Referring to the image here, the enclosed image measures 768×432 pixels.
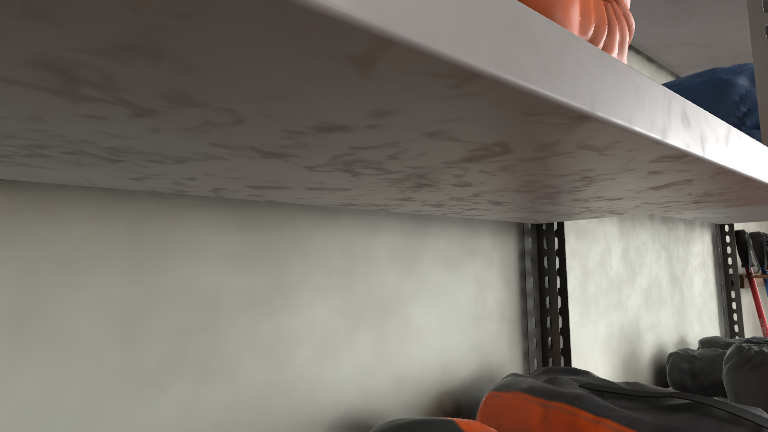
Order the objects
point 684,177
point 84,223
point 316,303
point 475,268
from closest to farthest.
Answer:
point 684,177
point 84,223
point 316,303
point 475,268

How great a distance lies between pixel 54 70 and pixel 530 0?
0.227 m

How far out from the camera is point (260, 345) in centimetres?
45.9

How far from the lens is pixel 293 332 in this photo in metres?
0.482

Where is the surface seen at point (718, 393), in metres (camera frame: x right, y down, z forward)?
(0.748, 0.397, 0.905)

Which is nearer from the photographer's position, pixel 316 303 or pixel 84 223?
pixel 84 223

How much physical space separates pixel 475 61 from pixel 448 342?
0.545 metres

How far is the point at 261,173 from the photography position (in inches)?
12.40

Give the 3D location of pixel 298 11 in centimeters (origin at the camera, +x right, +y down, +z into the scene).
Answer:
(-2.3, -5.6, 11.1)

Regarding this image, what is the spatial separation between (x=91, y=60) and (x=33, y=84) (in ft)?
0.132

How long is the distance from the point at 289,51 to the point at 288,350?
0.413 meters

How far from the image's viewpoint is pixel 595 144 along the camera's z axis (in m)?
0.239

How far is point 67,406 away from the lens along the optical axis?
357mm

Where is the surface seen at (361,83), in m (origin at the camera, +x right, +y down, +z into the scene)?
(-0.009, -0.051, 0.156)

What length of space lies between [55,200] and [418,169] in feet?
1.078

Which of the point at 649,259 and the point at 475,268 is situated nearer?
the point at 475,268

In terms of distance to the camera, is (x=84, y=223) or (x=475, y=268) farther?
(x=475, y=268)

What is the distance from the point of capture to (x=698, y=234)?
1273 millimetres

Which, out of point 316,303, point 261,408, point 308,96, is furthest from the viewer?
point 316,303

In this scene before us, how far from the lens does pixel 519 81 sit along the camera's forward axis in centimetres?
15.9

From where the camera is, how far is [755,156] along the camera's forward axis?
349 mm

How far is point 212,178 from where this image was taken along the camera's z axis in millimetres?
333

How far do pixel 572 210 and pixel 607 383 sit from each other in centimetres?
22.7
